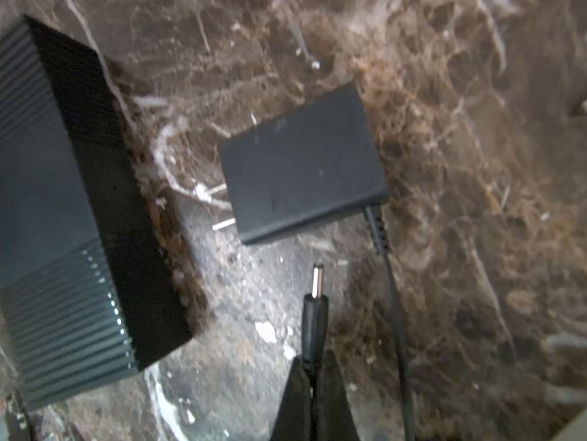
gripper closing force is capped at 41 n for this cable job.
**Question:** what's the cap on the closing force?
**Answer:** 41 n

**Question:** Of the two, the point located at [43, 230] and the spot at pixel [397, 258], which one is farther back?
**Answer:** the point located at [43, 230]

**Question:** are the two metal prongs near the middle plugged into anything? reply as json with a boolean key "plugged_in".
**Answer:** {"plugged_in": false}

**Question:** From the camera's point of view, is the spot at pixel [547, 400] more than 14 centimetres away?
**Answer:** no

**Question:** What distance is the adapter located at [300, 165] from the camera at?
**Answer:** 7.8 centimetres

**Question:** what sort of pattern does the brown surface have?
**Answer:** it has a marbled pattern with pale veins and blotches.

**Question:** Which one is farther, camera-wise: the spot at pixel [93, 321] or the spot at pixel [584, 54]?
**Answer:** the spot at pixel [93, 321]

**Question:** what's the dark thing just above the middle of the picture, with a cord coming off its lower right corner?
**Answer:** it's a black power adapter.

